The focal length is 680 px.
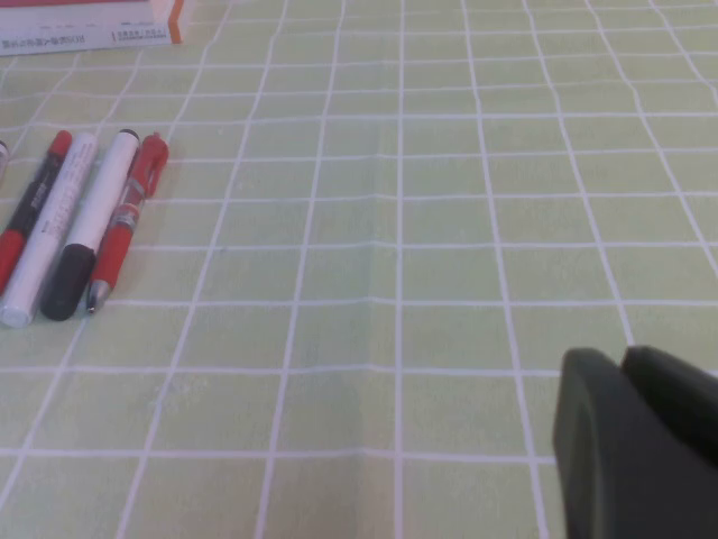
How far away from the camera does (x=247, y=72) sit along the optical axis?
47.8 centimetres

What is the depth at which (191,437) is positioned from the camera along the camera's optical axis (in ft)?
0.856

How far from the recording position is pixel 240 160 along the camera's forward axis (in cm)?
39.8

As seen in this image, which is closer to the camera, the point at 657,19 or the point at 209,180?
the point at 209,180

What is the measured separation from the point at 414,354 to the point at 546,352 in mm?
54

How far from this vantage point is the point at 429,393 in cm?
26.7

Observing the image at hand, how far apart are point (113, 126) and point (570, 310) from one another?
1.003ft

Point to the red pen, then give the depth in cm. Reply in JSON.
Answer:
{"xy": [128, 213], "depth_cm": 35.3}

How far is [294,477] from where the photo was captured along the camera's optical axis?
24.5 centimetres

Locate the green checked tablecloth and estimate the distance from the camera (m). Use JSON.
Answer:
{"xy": [393, 271], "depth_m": 0.320}

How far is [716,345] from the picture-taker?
0.275m

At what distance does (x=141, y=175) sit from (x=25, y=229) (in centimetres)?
6.6

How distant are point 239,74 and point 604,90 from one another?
0.243 m

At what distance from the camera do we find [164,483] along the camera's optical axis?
24.7 centimetres

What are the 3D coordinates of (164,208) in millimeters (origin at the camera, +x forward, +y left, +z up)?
(369, 101, 37)

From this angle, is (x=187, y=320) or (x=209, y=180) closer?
(x=187, y=320)

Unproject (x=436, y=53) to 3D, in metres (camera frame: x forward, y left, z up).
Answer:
(0.479, -0.061, 0.158)

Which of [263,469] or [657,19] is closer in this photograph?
[263,469]

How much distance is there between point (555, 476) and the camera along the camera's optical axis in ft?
0.781
